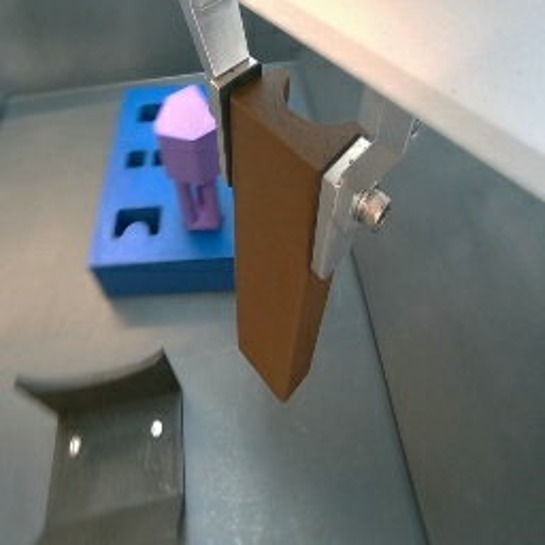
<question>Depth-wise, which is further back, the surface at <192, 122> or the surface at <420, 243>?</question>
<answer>The surface at <420, 243>.</answer>
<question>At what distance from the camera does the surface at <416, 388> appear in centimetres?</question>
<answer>31.0 cm.</answer>
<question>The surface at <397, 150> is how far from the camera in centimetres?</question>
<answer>10.0 cm.</answer>
